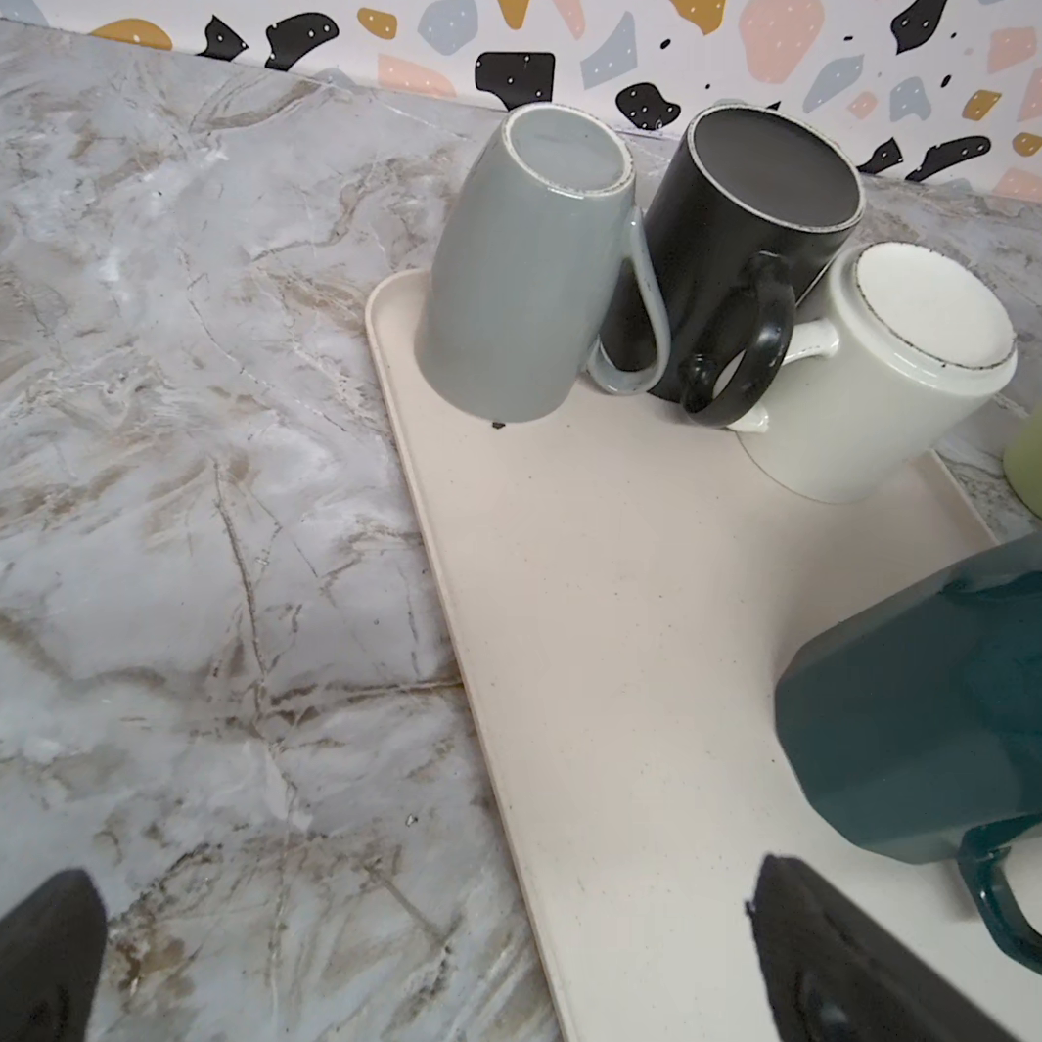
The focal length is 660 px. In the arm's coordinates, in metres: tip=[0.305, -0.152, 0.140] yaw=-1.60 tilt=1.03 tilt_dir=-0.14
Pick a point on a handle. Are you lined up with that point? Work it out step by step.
Handle: at (616, 382)
Going straight down, the gripper lands at: (357, 932)
Gap right in the picture ≈ 0.109 m
Gap up in the picture ≈ 0.212 m
Picture right, in the arm's axes = (cos(yaw), sin(yaw)) = (cos(-1.60), sin(-1.60)) = (-0.029, -1.000)
Picture up, in the arm's axes = (-sin(yaw), cos(yaw)) = (1.000, -0.029)
Move = gap right · picture right + gap up · picture up = 0.109 · (-0.029, -1.000) + 0.212 · (1.000, -0.029) = (0.209, -0.115) m
New position = tip + move = (0.305, -0.152) + (0.209, -0.115) = (0.514, -0.267) m
Length of the move = √(0.209² + (-0.115)²) = 0.239 m
Lined up (within 0.02 m)? 0.239 ≥ 0.02, so no
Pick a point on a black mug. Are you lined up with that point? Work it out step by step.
Black mug: at (753, 214)
Going straight down, the gripper lands at: (357, 932)
Gap right in the picture ≈ 0.128 m
Gap up in the picture ≈ 0.217 m
Picture right, in the arm's axes = (cos(yaw), sin(yaw)) = (cos(-1.60), sin(-1.60)) = (-0.029, -1.000)
Picture up, in the arm's axes = (-sin(yaw), cos(yaw)) = (1.000, -0.029)
Move = gap right · picture right + gap up · picture up = 0.128 · (-0.029, -1.000) + 0.217 · (1.000, -0.029) = (0.213, -0.134) m
New position = tip + move = (0.305, -0.152) + (0.213, -0.134) = (0.518, -0.286) m
Length of the move = √(0.213² + (-0.134)²) = 0.252 m
Lined up (within 0.02 m)? 0.252 ≥ 0.02, so no
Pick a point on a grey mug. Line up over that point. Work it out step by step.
Grey mug: at (545, 230)
Going straight down, the gripper lands at: (357, 932)
Gap right in the picture ≈ 0.047 m
Gap up in the picture ≈ 0.200 m
Picture right, in the arm's axes = (cos(yaw), sin(yaw)) = (cos(-1.60), sin(-1.60)) = (-0.029, -1.000)
Picture up, in the arm's axes = (-sin(yaw), cos(yaw)) = (1.000, -0.029)
Move = gap right · picture right + gap up · picture up = 0.047 · (-0.029, -1.000) + 0.200 · (1.000, -0.029) = (0.199, -0.053) m
New position = tip + move = (0.305, -0.152) + (0.199, -0.053) = (0.504, -0.205) m
Length of the move = √(0.199² + (-0.053)²) = 0.206 m
Lined up before the move (within 0.02 m)? 0.206 ≥ 0.02, so no
